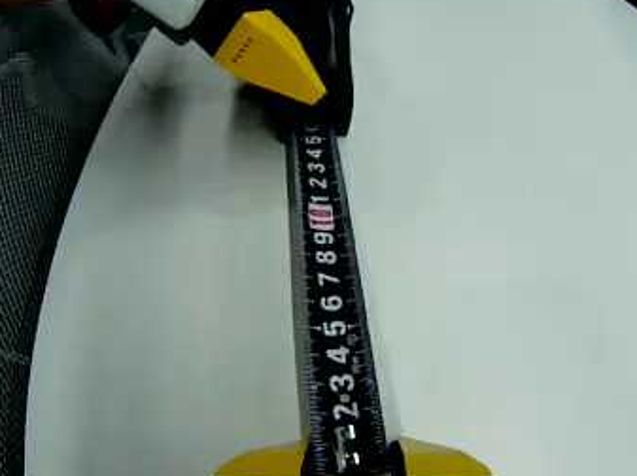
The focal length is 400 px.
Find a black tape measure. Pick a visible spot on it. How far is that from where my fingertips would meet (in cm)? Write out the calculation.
Where the fingertips would meet: pixel (351, 437), depth ≈ 12.5 cm
Black tape measure: pixel (348, 437), depth ≈ 11.6 cm
Ahead = object depth − fingertip depth = 11.6 − 12.5 = -0.9 cm
Right of the fingertips ≈ -0.1 cm
Down from the fingertips ≈ -0.5 cm
Total distance = √(ahead² + right² + down²) = √((-0.9)² + (-0.1)² + (-0.5)²) = 1.0 cm
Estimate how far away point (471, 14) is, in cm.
28.8
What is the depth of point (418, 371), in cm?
13.9
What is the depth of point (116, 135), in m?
0.226
